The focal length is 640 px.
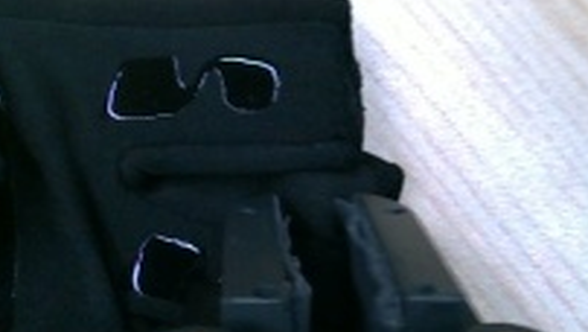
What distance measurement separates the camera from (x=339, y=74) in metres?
0.099

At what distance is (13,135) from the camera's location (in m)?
0.097

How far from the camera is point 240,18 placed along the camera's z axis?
0.339 ft

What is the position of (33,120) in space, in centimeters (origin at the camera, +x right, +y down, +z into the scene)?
(-4.1, -0.7, 9.8)

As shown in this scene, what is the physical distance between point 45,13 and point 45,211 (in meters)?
0.037

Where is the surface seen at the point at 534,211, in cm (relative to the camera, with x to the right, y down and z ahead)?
(4.4, 0.8, 11.8)

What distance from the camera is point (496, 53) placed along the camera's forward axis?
127 millimetres

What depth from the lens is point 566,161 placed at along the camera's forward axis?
0.120 m

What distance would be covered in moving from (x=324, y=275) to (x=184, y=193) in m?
0.024

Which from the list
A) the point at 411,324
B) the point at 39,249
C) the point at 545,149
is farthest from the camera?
the point at 545,149

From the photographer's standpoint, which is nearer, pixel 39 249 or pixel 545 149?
pixel 39 249

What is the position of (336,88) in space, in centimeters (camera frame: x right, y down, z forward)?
(0.6, -1.2, 9.8)

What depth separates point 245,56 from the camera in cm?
10.0

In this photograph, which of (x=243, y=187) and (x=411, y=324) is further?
(x=243, y=187)

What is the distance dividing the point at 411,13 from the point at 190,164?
0.196ft

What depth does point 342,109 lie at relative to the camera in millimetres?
97

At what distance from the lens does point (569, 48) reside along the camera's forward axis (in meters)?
0.126

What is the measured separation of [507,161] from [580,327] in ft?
0.106

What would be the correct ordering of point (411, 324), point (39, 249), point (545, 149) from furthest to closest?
point (545, 149), point (39, 249), point (411, 324)

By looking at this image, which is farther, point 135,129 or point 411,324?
point 135,129

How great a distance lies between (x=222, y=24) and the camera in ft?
0.339

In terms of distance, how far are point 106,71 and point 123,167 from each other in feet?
0.057
